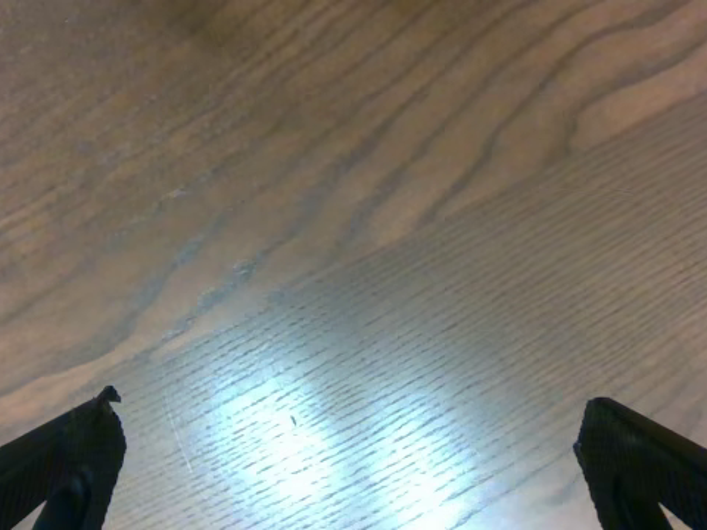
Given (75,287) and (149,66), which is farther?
(75,287)

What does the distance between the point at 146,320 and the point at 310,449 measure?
4.17 inches

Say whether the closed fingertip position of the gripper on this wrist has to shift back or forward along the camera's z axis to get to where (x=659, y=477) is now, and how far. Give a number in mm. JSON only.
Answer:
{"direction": "back", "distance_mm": 25}

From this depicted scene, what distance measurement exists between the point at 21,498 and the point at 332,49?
18.8 cm

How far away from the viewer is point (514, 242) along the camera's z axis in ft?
0.750

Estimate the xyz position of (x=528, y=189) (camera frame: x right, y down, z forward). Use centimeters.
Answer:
(8.1, -3.5, 22.3)

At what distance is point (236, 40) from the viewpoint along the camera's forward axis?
199mm

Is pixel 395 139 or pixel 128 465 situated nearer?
pixel 395 139

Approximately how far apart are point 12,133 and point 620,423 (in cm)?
24.2

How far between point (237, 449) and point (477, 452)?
127mm

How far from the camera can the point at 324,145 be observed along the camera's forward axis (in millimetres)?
212

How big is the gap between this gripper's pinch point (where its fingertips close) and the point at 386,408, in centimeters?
15.7

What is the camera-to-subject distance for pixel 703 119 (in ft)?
0.726

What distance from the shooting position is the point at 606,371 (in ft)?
0.820

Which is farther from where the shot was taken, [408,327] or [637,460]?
[408,327]

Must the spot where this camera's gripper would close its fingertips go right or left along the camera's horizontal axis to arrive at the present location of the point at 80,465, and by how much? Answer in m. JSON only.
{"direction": "left", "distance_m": 0.047}

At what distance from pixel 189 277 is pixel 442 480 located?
0.171m

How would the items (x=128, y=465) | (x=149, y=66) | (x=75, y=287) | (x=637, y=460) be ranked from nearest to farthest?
(x=637, y=460) < (x=149, y=66) < (x=75, y=287) < (x=128, y=465)

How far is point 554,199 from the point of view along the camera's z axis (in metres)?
0.225

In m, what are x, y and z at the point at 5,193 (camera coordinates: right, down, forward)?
(-0.154, -0.032, 0.207)

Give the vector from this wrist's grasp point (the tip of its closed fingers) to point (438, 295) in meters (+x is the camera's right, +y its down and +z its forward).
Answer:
(0.043, -0.020, 0.138)

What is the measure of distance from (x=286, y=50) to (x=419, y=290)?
0.404 ft

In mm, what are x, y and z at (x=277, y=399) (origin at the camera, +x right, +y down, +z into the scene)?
(-38, 68, 240)

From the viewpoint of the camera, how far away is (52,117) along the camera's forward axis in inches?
7.92

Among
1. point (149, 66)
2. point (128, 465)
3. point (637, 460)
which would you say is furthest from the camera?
point (128, 465)

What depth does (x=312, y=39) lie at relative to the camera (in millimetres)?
201

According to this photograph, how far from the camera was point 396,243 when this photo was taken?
0.738 feet
